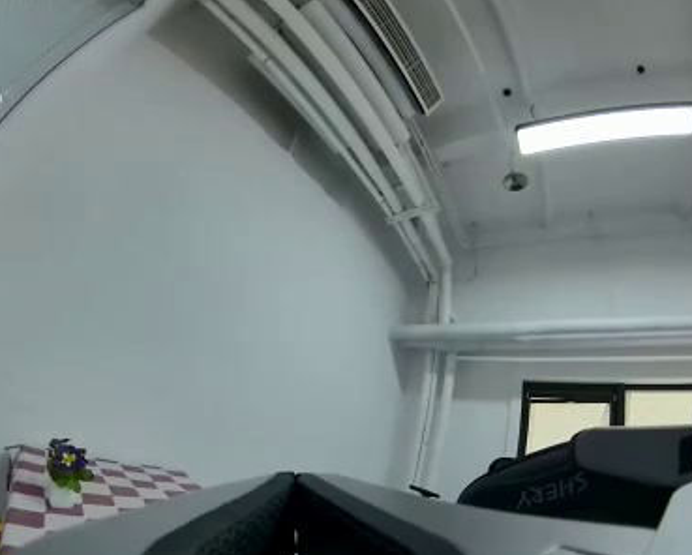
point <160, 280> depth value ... 1.0 m
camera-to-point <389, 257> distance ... 2.8 m
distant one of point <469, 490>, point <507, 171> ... point <507, 171>
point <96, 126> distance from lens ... 0.8 m
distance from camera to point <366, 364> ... 2.2 m
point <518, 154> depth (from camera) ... 2.3 m
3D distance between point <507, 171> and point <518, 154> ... 0.2 m
